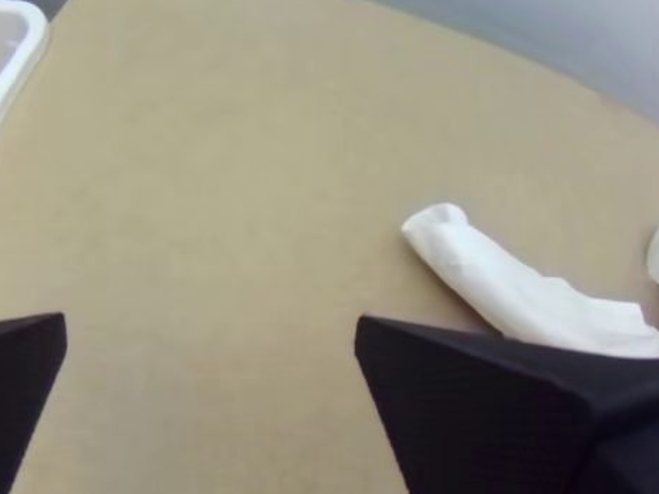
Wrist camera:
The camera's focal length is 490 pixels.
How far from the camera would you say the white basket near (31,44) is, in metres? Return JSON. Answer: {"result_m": 0.316}
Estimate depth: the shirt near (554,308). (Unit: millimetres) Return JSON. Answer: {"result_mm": 345}
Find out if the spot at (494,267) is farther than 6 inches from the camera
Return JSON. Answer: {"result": true}
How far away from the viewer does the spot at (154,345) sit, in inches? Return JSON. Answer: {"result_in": 10.4}
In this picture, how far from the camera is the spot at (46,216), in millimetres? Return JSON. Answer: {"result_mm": 276}
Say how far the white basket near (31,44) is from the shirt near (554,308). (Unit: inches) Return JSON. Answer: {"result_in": 18.1}
